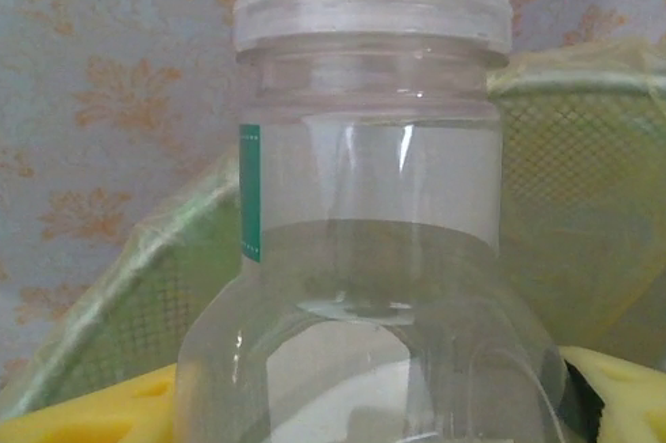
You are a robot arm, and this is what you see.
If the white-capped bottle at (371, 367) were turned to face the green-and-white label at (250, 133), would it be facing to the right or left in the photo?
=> left
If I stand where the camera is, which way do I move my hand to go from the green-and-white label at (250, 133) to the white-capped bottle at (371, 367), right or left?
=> right
